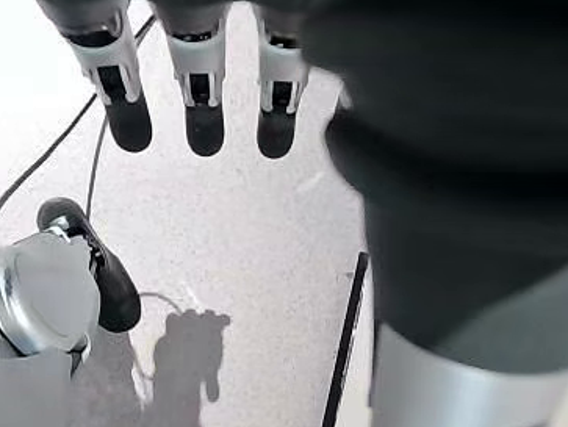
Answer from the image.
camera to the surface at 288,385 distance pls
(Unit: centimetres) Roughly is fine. 68 cm.
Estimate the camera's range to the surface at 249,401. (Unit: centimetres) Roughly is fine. 66 cm.
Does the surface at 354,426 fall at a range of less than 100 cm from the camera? Yes.
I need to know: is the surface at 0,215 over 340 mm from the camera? Yes.
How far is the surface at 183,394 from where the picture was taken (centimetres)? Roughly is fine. 63 cm.
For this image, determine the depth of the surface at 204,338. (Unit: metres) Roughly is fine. 0.64 m.
